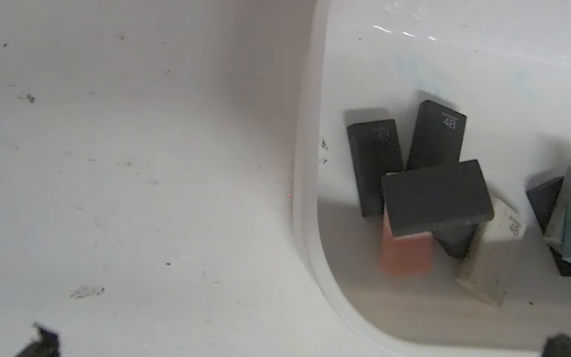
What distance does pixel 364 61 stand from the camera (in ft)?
0.876

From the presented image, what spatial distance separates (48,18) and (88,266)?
0.112m

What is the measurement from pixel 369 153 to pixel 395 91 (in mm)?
41

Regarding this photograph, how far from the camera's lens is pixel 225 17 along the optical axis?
0.255m

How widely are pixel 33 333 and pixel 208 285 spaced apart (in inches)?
2.87

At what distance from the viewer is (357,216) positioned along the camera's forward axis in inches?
10.12

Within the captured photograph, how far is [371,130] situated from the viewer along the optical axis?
253mm

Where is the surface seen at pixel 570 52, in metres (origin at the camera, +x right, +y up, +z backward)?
(0.170, 0.071, -0.285)

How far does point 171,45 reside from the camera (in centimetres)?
24.8

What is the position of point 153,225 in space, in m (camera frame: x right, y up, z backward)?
(-0.061, -0.018, -0.238)

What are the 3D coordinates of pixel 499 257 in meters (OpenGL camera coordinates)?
(0.108, -0.035, -0.261)

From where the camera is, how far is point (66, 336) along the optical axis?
0.743ft

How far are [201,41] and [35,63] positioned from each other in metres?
0.078

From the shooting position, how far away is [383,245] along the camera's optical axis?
0.814 ft

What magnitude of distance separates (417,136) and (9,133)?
0.198 metres

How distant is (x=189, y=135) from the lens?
245 mm

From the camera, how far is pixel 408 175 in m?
0.228

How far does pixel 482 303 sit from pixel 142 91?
7.81 inches
